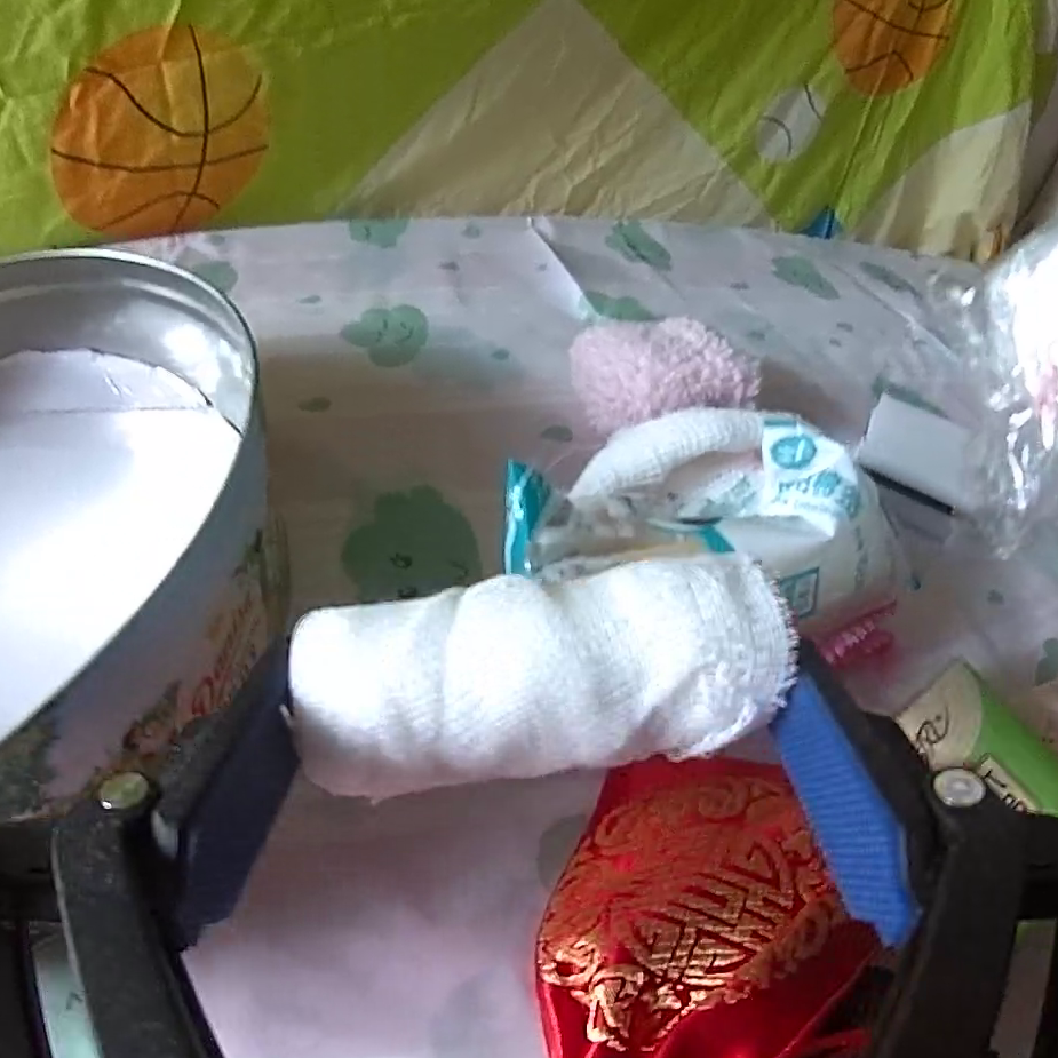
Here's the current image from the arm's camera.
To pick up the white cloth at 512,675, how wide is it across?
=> Just about 29 mm.
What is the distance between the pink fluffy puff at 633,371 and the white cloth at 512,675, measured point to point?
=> Somewhere around 186 mm.
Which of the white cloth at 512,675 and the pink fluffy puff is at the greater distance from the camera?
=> Probably the pink fluffy puff.
